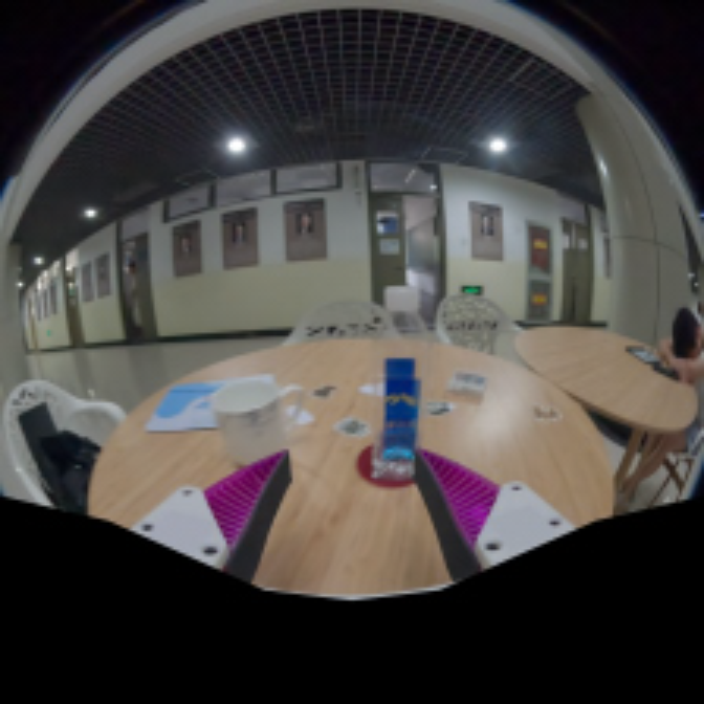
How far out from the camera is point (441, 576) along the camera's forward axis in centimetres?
16.6
